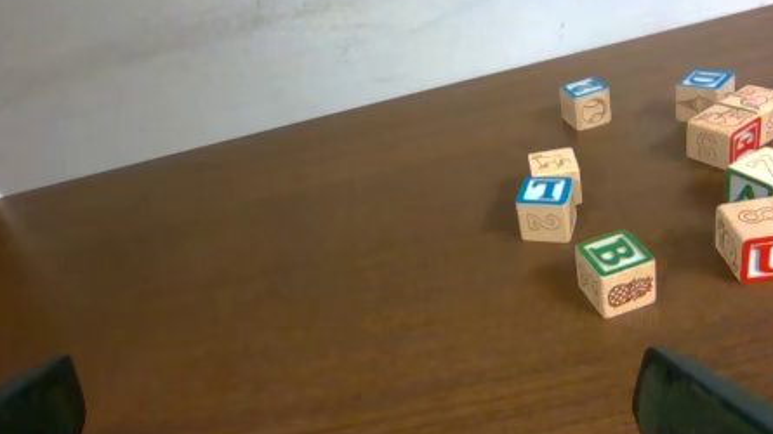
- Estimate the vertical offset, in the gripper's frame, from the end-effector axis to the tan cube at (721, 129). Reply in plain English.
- The gripper's vertical error to the tan cube at (721, 129), expressed in its own frame, is 57mm down.
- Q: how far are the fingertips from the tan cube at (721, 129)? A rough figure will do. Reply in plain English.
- From the end effector fingertips to the tan cube at (721, 129) it is 360mm.
